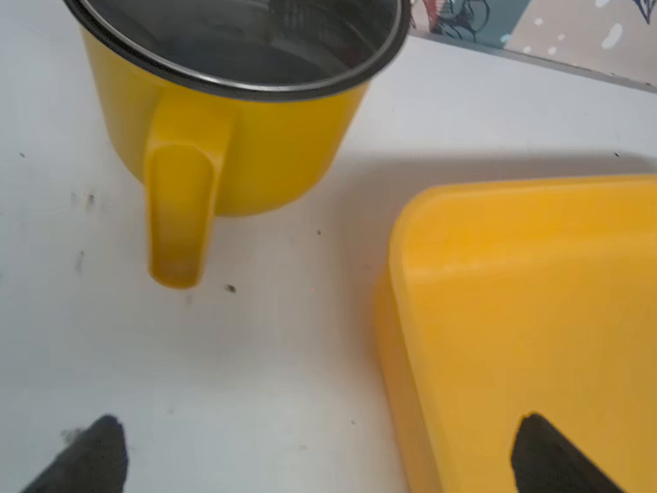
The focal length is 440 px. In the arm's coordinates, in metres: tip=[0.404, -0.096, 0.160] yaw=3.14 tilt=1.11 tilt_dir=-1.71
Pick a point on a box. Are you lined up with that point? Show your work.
Box: at (641, 320)
Spot straight below the gripper: (238, 481)
Error right in the image ≈ 0.276 m
Error up in the image ≈ 0.092 m
Image right, in the arm's axes = (cos(yaw), sin(yaw)) = (cos(3.14), sin(3.14)) = (-1.000, 0.002)
Image up, in the arm's axes = (-sin(yaw), cos(yaw)) = (-0.002, -1.000)
Move = error right · image right + error up · image up = 0.276 · (-1.000, 0.002) + 0.092 · (-0.002, -1.000) = (-0.276, -0.091) m
Target = tip + move = (0.404, -0.096) + (-0.276, -0.091) = (0.128, -0.187) m
Distance to move = √((-0.276)² + (-0.091)²) = 0.291 m
Lined up (within 0.02 m)? 0.291 ≥ 0.02, so no
